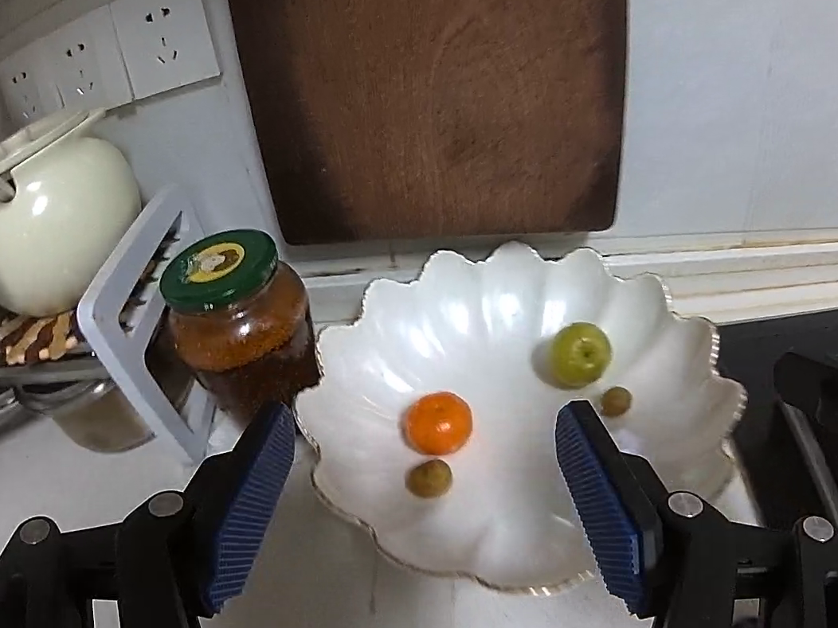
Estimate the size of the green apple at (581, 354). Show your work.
Real size ≈ 4.7 cm
Edge pixels: (581, 321), (581, 387)
Apparent size = 387 - 321 = 66 px
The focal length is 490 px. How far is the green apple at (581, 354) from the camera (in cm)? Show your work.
Distance from the camera = focal length * real size / apparent size = 490 * 4.7 / 66 = 34.9 cm
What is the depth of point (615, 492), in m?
0.079
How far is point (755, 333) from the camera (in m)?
0.368
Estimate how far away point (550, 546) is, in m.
0.255
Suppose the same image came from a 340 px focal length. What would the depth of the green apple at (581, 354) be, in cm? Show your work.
Distance from the camera = focal length * real size / apparent size = 340 * 4.7 / 66 = 24.2 cm
